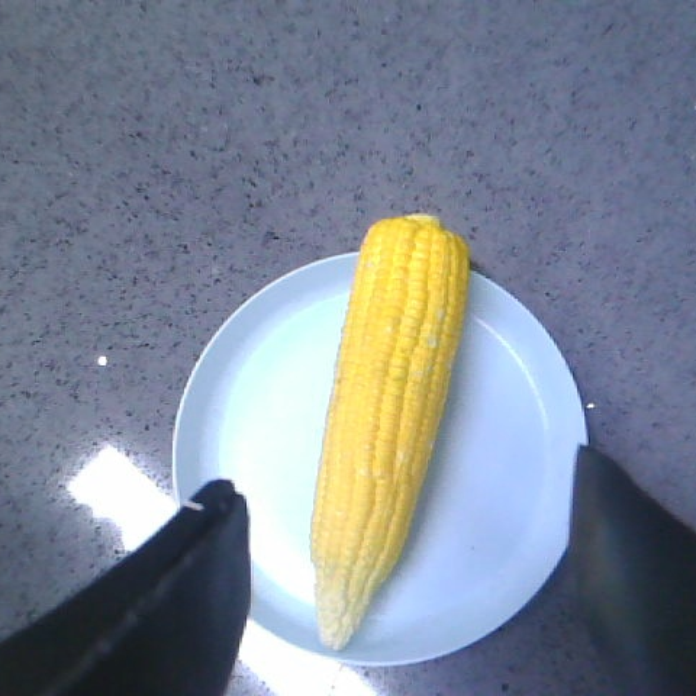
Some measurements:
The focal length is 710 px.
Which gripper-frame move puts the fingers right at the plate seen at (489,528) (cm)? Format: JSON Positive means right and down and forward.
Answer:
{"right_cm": 3.6, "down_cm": 12.4, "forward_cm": 17.1}
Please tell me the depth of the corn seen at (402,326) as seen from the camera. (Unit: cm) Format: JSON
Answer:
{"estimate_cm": 29.3}
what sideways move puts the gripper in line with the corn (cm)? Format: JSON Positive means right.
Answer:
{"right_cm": -0.3}
